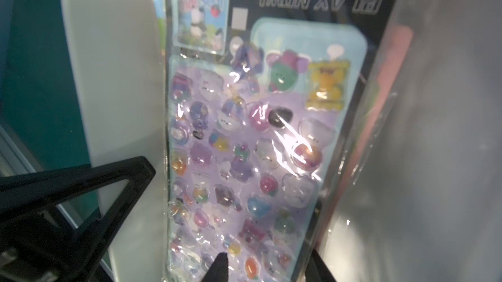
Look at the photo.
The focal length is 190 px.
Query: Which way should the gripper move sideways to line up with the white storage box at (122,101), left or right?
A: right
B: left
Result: B
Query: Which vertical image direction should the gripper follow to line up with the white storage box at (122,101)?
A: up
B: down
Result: A
